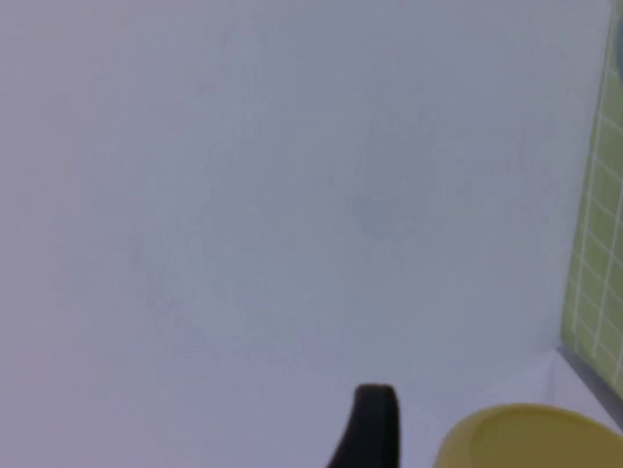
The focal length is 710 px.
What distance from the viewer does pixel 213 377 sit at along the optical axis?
2.360 feet

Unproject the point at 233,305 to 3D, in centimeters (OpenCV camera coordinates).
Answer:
(-7.2, 6.6, 65.7)

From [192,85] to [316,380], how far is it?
41.8cm

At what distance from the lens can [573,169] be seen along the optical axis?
0.714m

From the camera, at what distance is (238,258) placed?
2.025 feet

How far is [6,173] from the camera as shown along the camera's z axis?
49.4cm

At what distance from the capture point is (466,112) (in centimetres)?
60.1

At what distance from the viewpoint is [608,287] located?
0.786 meters

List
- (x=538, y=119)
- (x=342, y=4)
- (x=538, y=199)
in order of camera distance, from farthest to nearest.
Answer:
(x=538, y=199), (x=538, y=119), (x=342, y=4)

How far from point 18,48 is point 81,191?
0.378 feet

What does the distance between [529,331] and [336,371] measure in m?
0.281

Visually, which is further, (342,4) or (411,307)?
(411,307)

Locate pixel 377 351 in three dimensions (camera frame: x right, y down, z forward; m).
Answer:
(0.076, 0.135, 0.808)

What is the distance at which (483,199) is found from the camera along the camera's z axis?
0.692 metres

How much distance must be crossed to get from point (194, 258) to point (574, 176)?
39.5cm

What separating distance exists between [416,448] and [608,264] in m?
0.415

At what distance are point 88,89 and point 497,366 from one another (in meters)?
0.674

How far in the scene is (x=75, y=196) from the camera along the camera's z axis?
20.54 inches

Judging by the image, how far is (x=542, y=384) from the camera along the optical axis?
1.027m

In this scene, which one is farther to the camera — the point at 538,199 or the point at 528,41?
the point at 538,199

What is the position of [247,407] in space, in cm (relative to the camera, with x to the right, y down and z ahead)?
(-7.0, 19.2, 78.2)

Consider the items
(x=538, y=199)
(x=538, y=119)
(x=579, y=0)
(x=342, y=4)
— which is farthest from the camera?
(x=538, y=199)

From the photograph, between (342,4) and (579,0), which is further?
(579,0)
